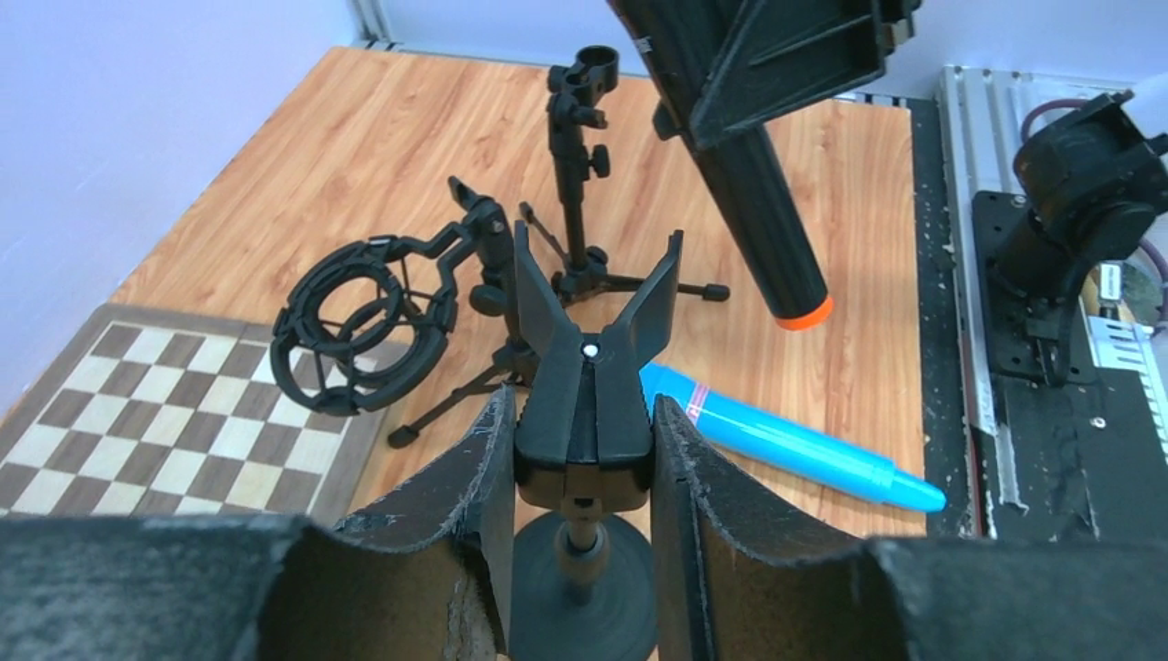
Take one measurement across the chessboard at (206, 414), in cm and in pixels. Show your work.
Real size ≈ 29.7 cm
Endpoints: (13, 409), (392, 419)
Apparent size = √((392 − 13)² + (419 − 409)²) = 379 px
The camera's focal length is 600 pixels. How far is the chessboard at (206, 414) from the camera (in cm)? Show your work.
Distance from the camera = focal length × real size ÷ apparent size = 600 × 29.7 ÷ 379 = 47.0 cm
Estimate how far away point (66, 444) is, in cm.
43.2
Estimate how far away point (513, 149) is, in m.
0.633
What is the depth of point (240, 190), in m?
0.617
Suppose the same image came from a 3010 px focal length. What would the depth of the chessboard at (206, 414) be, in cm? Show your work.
Distance from the camera = focal length × real size ÷ apparent size = 3010 × 29.7 ÷ 379 = 235.9 cm
